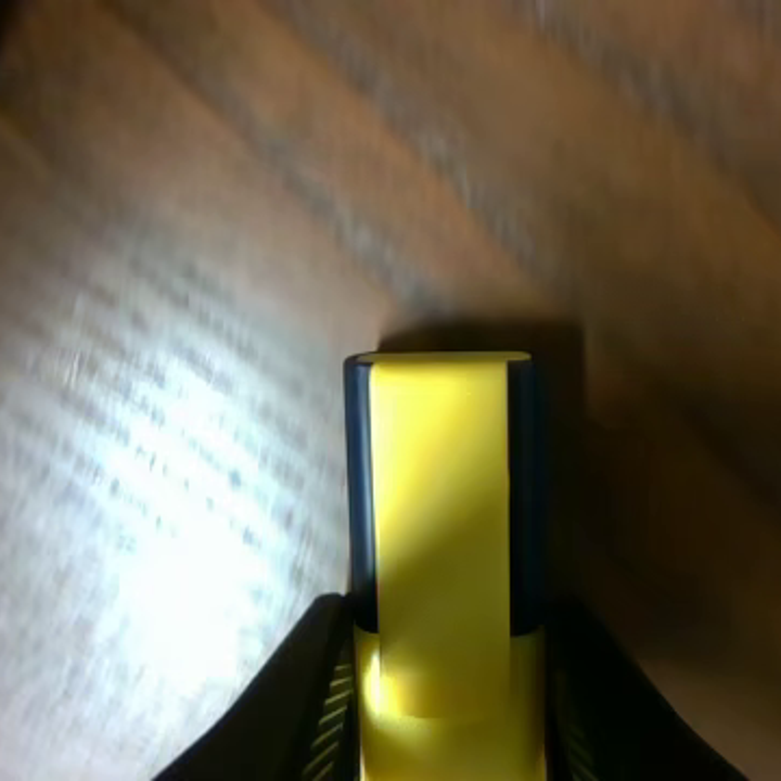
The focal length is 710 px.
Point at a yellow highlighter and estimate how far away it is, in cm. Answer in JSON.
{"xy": [439, 404], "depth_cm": 7.5}
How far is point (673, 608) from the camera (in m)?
0.097
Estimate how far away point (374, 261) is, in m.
0.091
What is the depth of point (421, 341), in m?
0.092
